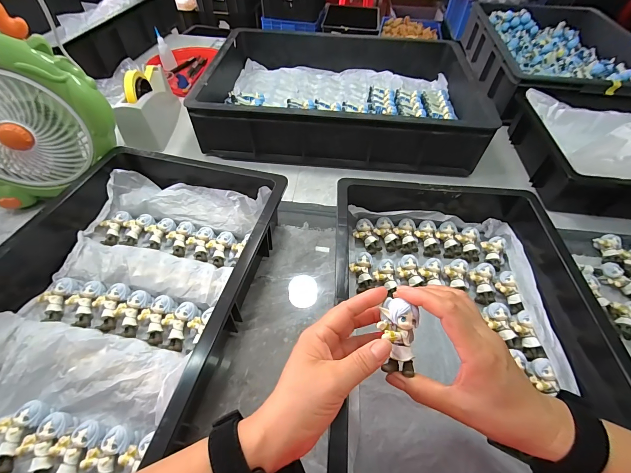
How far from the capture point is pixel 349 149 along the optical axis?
58.1cm

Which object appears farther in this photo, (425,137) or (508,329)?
(425,137)

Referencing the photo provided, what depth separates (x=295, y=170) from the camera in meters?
0.61

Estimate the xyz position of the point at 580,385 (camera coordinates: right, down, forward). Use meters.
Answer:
(0.302, 0.170, 0.334)

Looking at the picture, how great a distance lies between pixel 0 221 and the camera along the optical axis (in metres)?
0.51

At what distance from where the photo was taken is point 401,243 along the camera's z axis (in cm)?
48.0

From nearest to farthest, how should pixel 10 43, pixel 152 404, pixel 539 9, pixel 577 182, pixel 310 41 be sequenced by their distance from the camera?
pixel 152 404 < pixel 10 43 < pixel 577 182 < pixel 310 41 < pixel 539 9

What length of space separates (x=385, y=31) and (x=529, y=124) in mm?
1751

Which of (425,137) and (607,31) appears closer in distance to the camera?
(425,137)

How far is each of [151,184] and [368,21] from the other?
202.0 centimetres

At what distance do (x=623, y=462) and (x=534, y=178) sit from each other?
0.51m

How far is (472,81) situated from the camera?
1.993ft

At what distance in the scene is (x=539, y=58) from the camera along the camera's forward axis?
2.570ft

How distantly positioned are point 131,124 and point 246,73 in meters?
0.34

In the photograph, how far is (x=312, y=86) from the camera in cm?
74.5

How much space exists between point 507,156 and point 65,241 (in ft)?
2.81

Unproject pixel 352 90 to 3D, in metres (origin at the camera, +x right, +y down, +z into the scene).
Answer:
(0.095, -0.372, 0.743)

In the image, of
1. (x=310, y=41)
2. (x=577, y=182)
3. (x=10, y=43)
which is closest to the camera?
(x=10, y=43)

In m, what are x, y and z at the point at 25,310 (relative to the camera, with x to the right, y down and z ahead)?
(-0.378, 0.097, 0.382)

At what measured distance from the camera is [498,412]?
0.21 metres

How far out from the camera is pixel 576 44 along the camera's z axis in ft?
2.73

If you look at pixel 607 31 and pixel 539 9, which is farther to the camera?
pixel 539 9

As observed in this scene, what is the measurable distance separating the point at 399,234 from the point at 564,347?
0.25 meters
